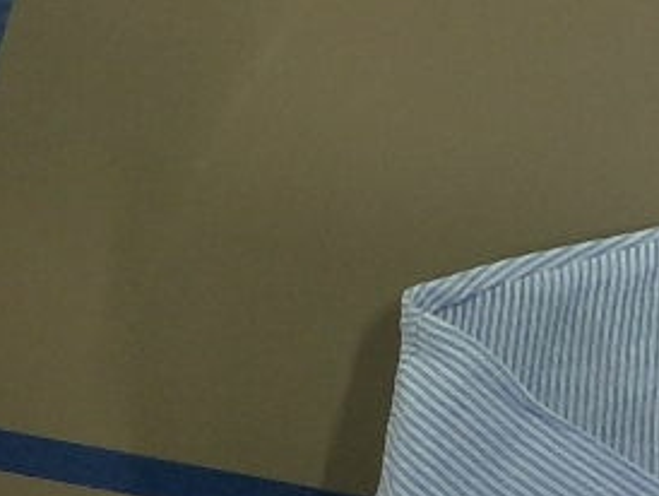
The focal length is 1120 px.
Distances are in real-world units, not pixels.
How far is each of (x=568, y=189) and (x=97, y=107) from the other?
0.418 feet

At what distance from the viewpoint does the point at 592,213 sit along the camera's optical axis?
0.30m

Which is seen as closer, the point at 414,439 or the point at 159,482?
the point at 414,439

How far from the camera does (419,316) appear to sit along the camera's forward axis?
0.905ft

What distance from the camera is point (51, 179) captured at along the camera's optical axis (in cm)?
29.6

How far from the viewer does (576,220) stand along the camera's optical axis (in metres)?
0.30

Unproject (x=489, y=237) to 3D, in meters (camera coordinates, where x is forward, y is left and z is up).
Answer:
(0.296, -0.042, 0.003)

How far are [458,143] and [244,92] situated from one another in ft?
0.19

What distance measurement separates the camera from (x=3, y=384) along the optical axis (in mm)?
290

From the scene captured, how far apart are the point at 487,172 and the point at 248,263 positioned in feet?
0.22

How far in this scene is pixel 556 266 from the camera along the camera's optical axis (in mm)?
286

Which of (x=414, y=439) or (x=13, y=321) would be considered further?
(x=13, y=321)

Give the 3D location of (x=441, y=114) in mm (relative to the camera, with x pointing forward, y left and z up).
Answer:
(299, -30, 36)

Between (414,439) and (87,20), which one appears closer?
(414,439)

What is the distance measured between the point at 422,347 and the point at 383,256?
0.03 meters

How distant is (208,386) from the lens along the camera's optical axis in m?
0.29

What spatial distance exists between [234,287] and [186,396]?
0.097 feet

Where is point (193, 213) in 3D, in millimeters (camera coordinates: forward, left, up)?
(295, 35, 9)

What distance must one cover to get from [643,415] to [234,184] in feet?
0.39

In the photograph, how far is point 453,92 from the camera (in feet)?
0.98

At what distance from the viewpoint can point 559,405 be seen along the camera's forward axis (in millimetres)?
283
